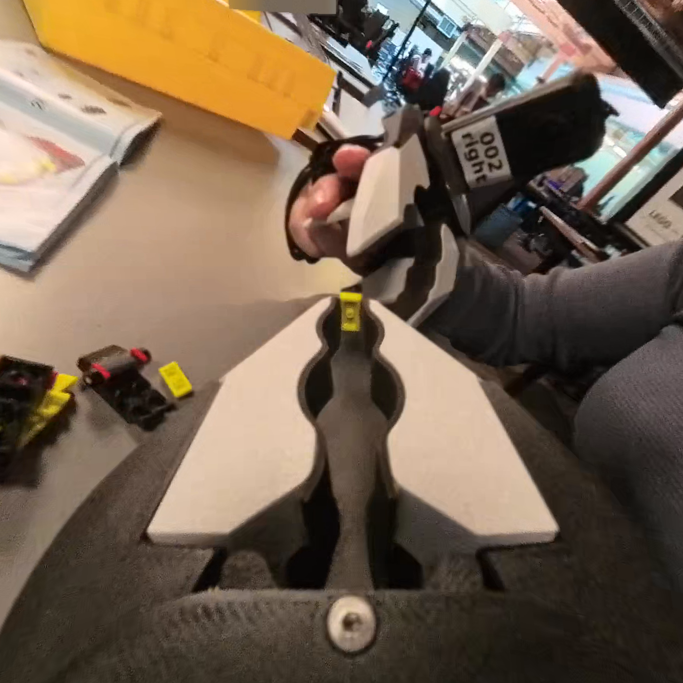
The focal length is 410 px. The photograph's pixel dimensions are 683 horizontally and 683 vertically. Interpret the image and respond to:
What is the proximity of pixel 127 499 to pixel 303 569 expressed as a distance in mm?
118

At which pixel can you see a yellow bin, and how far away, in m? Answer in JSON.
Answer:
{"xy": [162, 27], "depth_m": 0.382}

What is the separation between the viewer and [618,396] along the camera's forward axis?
30.5cm

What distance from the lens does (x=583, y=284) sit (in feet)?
1.298

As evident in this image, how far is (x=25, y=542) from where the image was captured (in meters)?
0.127

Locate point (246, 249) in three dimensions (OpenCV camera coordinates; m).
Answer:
(-0.071, -0.070, 0.315)

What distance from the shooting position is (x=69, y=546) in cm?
6.3

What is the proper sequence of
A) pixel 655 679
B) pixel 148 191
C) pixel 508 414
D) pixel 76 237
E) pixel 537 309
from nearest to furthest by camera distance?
pixel 655 679
pixel 508 414
pixel 76 237
pixel 148 191
pixel 537 309

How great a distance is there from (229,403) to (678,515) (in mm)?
272

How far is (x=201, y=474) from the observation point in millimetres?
74

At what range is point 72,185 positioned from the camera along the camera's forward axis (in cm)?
23.6

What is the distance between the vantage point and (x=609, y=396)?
0.312m

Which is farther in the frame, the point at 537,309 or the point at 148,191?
the point at 537,309

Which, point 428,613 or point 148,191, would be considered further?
point 148,191

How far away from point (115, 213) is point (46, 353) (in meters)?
0.122

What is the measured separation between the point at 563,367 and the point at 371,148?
330 mm

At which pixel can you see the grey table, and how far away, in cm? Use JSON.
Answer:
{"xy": [194, 235], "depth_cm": 28.9}

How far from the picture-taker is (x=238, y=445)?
80mm

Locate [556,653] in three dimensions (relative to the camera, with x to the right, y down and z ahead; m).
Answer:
(0.025, 0.036, 0.047)
